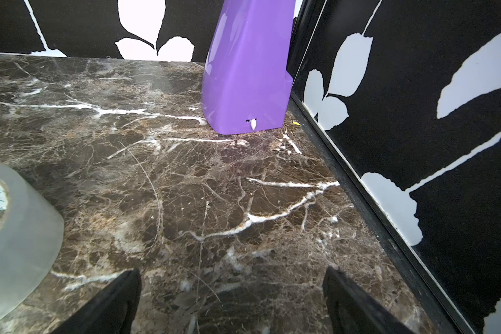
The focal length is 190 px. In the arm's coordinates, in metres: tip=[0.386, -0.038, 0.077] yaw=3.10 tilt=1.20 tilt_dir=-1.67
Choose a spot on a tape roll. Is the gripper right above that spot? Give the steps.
Tape roll: pixel (8, 267)
Going straight down, the gripper lands at: (218, 302)
Offset right in the image ≈ -0.124 m
Offset up in the image ≈ 0.006 m
Image right, in the arm's axes = (cos(yaw), sin(yaw)) = (cos(3.10), sin(3.10)) = (-0.999, 0.042)
Image up, in the arm's axes = (-sin(yaw), cos(yaw)) = (-0.042, -0.999)
Move = offset right * image right + offset up * image up = -0.124 * (-0.999, 0.042) + 0.006 * (-0.042, -0.999) = (0.124, -0.011) m
New position = tip + move = (0.386, -0.038) + (0.124, -0.011) = (0.510, -0.049) m
Length of the move = sqrt(0.124^2 + (-0.011)^2) = 0.124 m
Lined up (within 0.02 m)? 0.124 >= 0.02, so no
